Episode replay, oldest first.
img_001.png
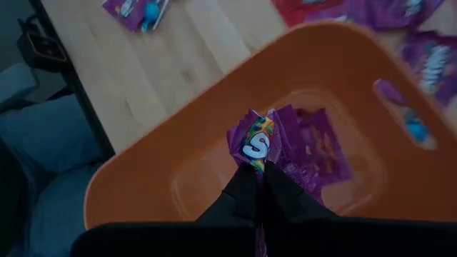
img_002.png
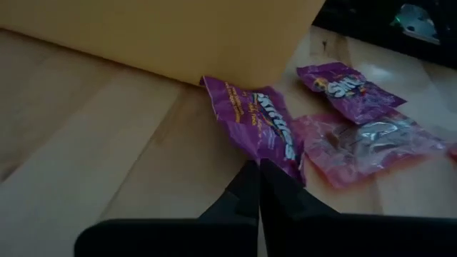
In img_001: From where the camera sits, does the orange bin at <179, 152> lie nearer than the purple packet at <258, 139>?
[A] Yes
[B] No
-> [B] No
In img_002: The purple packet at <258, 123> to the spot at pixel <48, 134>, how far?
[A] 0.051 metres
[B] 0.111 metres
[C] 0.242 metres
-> [B] 0.111 metres
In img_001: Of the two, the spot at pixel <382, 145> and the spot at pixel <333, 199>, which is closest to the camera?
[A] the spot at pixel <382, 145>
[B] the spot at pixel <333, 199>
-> [A] the spot at pixel <382, 145>
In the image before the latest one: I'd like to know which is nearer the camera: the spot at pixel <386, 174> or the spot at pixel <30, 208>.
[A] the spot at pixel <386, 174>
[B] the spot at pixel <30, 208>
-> [A] the spot at pixel <386, 174>
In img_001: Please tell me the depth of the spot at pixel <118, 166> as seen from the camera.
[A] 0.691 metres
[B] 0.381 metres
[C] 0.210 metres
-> [C] 0.210 metres
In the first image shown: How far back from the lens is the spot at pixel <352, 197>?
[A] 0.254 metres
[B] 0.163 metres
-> [A] 0.254 metres
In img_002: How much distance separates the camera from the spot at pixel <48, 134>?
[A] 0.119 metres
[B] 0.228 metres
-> [A] 0.119 metres
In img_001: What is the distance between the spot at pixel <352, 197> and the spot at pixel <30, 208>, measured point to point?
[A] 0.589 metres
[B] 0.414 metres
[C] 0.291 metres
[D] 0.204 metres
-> [A] 0.589 metres
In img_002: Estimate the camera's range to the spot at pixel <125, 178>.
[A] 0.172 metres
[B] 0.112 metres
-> [B] 0.112 metres
